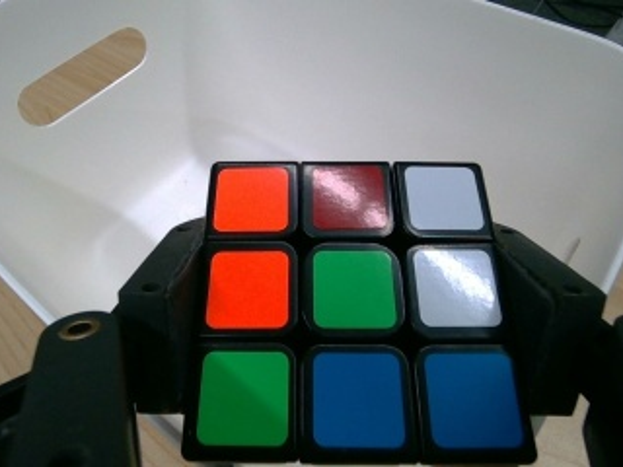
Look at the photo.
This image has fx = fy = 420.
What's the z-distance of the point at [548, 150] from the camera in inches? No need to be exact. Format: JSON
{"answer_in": 7}
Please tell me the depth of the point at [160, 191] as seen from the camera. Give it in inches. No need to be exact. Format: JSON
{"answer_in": 12}
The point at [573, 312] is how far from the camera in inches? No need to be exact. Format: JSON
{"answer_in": 3}
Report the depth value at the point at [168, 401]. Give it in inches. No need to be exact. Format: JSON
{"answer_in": 3}
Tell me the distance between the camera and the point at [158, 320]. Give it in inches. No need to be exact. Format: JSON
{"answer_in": 3}
